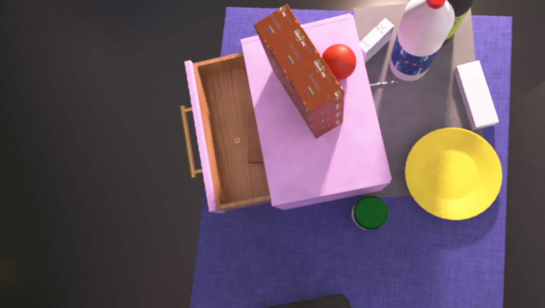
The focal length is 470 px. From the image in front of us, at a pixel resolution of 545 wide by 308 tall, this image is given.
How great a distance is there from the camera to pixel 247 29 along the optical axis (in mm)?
1128

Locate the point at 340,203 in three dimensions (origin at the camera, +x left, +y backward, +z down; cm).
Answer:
(-14.9, -103.6, 10.8)

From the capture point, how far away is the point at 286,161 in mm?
870

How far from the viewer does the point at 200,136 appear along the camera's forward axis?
91.1cm

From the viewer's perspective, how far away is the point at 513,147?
1.676 meters

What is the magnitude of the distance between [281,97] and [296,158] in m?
0.121

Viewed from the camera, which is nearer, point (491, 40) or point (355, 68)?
point (355, 68)

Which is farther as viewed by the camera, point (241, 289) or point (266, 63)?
point (241, 289)

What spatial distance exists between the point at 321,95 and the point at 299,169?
22.6 cm

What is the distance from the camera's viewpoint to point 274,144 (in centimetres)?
87.8

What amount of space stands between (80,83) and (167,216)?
70.2 centimetres

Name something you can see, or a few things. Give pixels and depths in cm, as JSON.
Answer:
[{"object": "block", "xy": [475, 95], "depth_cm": 100.0}, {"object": "box", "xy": [301, 71], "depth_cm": 67.8}, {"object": "can", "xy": [369, 212], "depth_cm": 90.5}]

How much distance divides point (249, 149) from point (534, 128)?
1.047m

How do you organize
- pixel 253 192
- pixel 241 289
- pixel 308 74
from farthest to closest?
pixel 241 289
pixel 253 192
pixel 308 74

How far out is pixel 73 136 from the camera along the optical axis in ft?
6.559

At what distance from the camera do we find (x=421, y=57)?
35.76 inches

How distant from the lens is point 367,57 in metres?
1.050

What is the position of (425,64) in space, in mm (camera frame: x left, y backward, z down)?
(-309, -956, -182)
